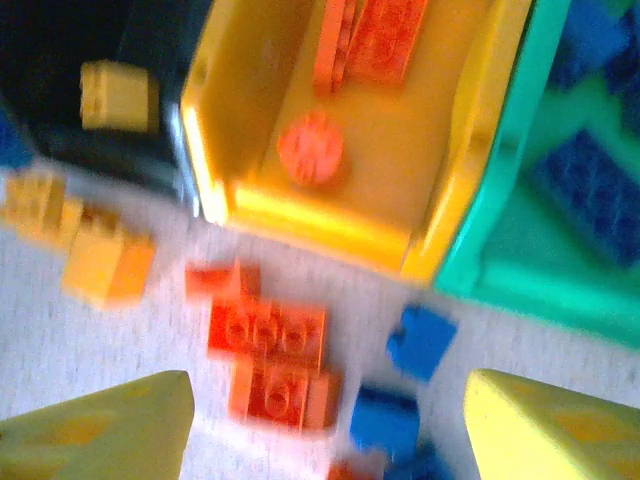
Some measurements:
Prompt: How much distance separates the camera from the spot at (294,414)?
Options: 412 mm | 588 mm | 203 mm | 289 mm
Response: 203 mm

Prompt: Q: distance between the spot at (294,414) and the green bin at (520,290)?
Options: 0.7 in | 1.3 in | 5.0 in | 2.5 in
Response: 5.0 in

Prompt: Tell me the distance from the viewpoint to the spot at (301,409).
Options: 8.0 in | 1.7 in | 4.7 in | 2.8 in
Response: 8.0 in

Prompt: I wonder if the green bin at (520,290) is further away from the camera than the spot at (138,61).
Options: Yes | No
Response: No

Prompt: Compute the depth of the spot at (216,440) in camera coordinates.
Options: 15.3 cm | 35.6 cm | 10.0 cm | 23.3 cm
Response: 23.3 cm

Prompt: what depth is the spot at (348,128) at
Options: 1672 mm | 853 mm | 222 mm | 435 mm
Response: 222 mm

